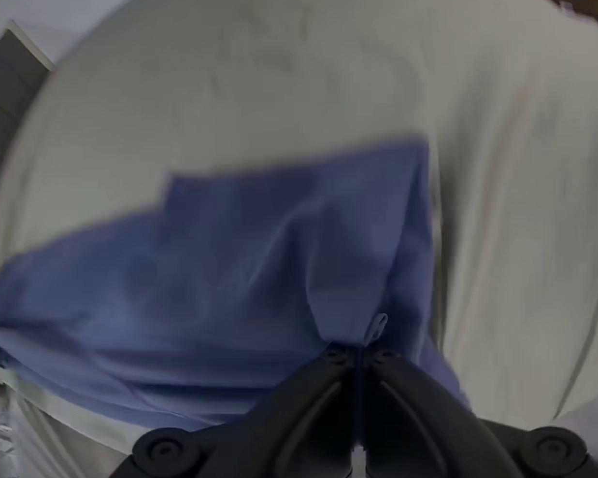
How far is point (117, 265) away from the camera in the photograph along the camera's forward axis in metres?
0.194

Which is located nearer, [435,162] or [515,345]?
[515,345]

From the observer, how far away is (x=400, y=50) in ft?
0.627

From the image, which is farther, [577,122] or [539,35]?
[539,35]

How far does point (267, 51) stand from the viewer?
0.232 metres

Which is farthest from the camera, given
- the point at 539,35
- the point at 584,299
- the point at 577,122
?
the point at 539,35

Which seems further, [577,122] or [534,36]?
[534,36]

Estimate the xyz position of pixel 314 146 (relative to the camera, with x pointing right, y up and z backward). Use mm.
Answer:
(9, 64, -184)

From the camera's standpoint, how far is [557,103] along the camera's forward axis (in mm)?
137

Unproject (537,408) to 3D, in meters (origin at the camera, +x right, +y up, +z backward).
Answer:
(0.133, -0.106, -0.098)

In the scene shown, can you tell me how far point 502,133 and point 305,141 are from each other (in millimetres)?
143

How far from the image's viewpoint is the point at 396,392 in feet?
0.221

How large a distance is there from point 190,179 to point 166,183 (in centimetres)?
2.9

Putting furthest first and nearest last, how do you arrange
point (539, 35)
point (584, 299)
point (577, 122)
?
1. point (539, 35)
2. point (577, 122)
3. point (584, 299)

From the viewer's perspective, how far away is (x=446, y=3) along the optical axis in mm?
199

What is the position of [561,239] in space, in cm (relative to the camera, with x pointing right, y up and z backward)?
(16.2, -0.2, -11.7)

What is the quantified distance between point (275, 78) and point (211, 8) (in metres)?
0.261

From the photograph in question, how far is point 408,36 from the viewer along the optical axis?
0.194 m

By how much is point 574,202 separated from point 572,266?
0.154ft

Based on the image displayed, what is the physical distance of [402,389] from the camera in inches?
2.62

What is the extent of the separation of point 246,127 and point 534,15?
367 mm

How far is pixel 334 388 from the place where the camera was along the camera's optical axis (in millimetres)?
74

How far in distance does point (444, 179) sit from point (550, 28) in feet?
0.932
